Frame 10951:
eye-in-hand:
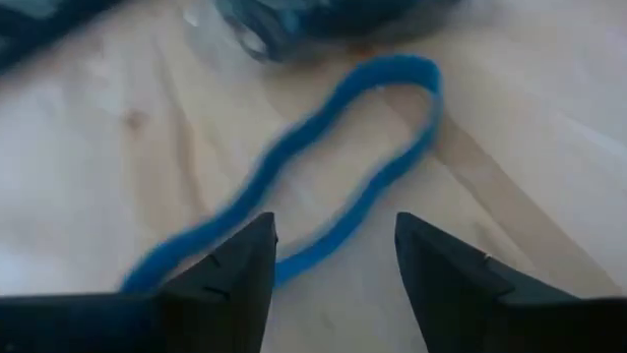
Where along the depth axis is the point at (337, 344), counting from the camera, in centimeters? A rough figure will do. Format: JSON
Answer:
{"value_cm": 11}
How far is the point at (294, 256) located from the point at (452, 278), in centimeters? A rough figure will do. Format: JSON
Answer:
{"value_cm": 6}
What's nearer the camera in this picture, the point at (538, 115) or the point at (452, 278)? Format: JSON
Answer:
{"value": "point at (452, 278)"}
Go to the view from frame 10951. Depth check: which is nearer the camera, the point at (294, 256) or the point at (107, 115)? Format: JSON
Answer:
{"value": "point at (294, 256)"}
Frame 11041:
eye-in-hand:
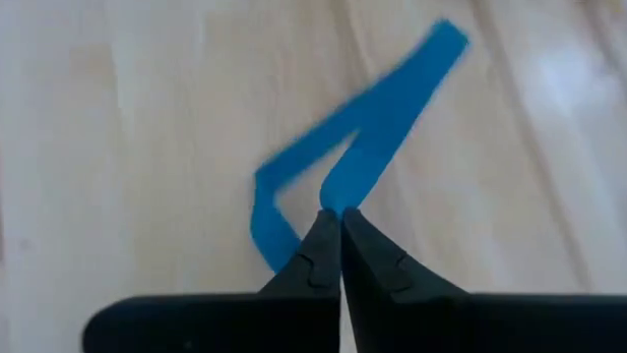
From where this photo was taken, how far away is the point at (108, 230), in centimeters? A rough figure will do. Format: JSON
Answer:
{"value_cm": 13}
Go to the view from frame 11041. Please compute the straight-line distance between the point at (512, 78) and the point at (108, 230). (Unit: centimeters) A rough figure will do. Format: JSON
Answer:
{"value_cm": 25}
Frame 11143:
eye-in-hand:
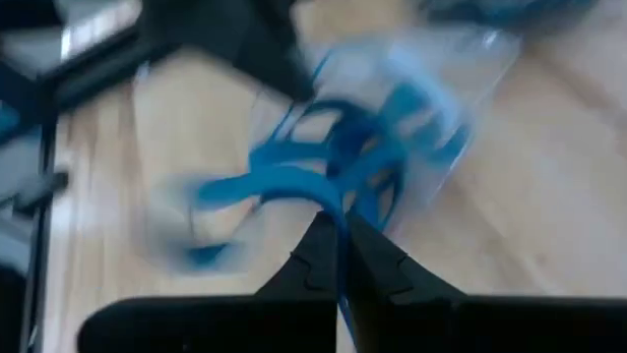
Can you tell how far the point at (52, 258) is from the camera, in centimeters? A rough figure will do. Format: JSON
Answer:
{"value_cm": 28}
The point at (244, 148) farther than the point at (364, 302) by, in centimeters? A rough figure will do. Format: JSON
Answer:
{"value_cm": 19}
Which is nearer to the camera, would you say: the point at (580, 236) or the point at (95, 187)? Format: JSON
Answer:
{"value": "point at (580, 236)"}
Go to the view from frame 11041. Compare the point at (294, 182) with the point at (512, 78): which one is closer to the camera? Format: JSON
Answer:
{"value": "point at (294, 182)"}
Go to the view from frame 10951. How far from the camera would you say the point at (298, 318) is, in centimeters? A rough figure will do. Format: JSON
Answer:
{"value_cm": 11}
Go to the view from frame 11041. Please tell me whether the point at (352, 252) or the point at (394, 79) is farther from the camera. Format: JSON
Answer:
{"value": "point at (394, 79)"}
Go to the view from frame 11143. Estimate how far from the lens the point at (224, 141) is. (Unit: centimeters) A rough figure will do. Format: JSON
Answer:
{"value_cm": 28}
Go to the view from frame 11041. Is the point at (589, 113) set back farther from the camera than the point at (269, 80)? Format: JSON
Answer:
{"value": true}
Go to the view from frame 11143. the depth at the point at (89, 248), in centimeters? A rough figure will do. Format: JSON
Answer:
{"value_cm": 27}
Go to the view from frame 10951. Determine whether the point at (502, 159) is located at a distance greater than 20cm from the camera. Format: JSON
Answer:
{"value": false}
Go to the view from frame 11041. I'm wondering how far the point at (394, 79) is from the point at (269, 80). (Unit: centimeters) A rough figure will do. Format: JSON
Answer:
{"value_cm": 7}
